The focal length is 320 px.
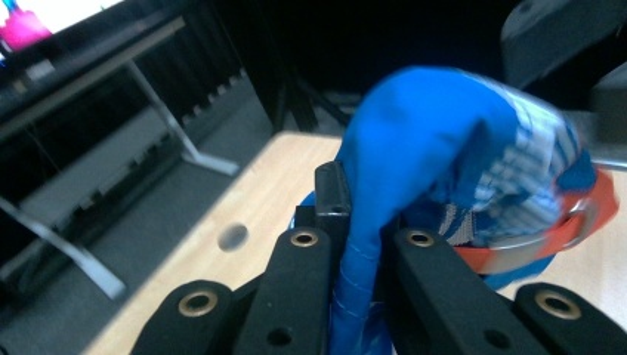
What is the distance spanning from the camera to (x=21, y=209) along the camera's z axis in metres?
1.290

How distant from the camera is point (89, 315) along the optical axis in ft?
4.223

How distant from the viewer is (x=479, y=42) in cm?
105.3

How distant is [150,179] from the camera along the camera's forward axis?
1878 mm

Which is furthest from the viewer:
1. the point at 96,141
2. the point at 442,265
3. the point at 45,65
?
the point at 96,141

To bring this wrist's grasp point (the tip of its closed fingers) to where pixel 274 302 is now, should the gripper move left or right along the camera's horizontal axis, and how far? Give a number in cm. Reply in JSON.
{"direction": "left", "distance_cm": 1.6}

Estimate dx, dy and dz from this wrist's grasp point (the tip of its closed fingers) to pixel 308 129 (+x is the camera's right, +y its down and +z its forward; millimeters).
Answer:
(-38, -267, 1612)

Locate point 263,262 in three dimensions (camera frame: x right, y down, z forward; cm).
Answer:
(-6.9, 11.7, 44.4)

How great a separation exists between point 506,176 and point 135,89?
2.133m

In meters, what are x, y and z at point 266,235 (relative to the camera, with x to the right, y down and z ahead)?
(-0.070, 0.086, 0.478)

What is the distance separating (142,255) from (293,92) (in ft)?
3.372

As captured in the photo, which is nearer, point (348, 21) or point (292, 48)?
point (348, 21)

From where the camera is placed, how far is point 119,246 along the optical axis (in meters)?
1.539

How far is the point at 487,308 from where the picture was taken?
53 mm

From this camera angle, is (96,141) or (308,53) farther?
(96,141)

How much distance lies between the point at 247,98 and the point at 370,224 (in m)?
2.336

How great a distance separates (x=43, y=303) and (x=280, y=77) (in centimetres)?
147.5

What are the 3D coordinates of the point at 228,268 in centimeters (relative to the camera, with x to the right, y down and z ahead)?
(-12.1, 12.9, 45.6)

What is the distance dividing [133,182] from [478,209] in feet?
7.005

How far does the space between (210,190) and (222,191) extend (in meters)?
0.086

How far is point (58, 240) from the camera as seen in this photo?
4.559 feet

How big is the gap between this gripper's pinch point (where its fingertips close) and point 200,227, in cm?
47.5

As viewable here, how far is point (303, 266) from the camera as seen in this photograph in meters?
0.063

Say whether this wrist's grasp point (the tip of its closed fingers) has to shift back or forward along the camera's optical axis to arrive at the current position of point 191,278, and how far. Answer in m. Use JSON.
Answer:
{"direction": "forward", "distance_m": 0.352}

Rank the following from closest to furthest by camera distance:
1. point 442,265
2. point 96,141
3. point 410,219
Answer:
point 442,265
point 410,219
point 96,141

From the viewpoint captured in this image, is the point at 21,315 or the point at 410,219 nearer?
the point at 410,219

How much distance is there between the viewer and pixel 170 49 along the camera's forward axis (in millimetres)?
2054
